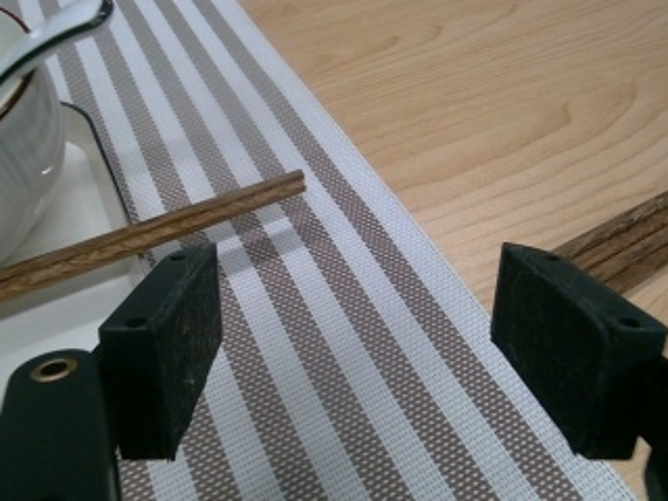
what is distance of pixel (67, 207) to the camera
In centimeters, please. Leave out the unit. 18.6
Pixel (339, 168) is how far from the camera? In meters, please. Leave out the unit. 0.213
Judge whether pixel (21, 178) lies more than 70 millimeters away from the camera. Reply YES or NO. YES
